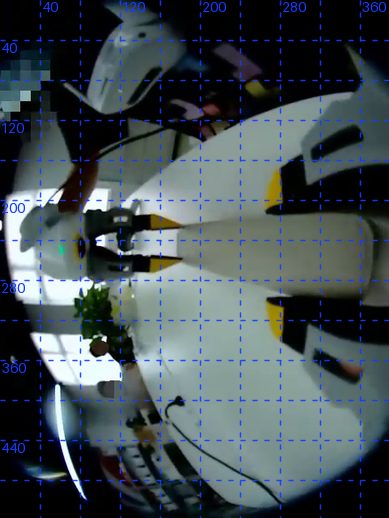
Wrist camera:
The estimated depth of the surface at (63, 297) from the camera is 200 cm.
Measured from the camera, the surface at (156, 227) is 21 cm away.
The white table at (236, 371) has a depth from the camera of 17 cm.
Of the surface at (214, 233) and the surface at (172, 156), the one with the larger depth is the surface at (172, 156).
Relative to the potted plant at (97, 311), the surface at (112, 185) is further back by 118 cm.
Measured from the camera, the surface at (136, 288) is 76 cm away.
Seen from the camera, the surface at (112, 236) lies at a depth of 216 cm.
